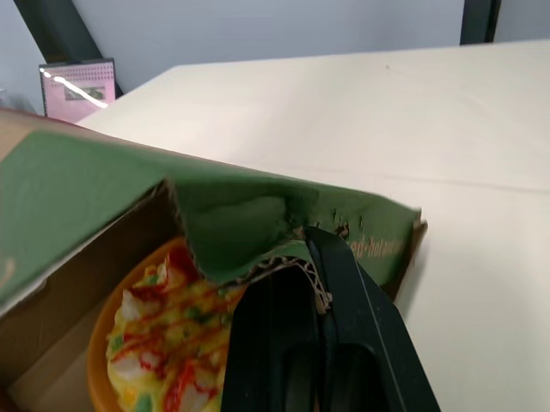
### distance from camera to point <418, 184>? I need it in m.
About 0.318 m from the camera.

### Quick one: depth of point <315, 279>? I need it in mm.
Point <315, 279> sits about 66 mm away.

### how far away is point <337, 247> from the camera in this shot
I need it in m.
About 0.074 m.

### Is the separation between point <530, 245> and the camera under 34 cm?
Yes.

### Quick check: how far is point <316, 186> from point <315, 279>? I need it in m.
Just about 0.035 m.

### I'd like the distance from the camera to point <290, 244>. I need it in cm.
Close to 7.3 cm.

